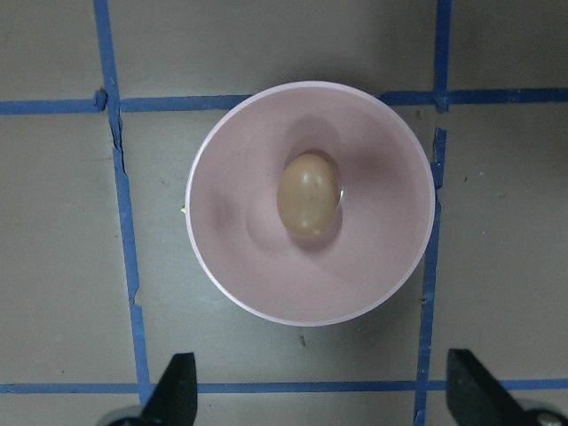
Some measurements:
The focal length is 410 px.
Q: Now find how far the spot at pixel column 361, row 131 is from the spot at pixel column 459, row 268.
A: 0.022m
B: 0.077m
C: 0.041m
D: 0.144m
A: D
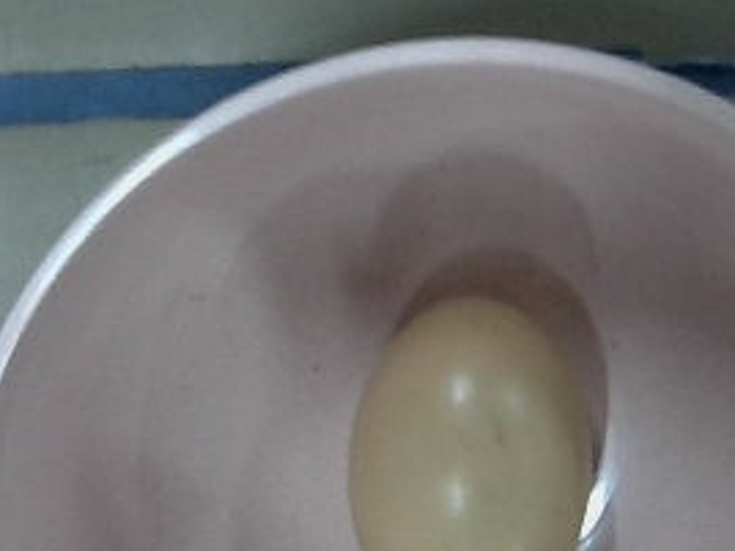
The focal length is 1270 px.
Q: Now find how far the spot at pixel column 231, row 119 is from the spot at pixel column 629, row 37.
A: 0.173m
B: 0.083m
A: B
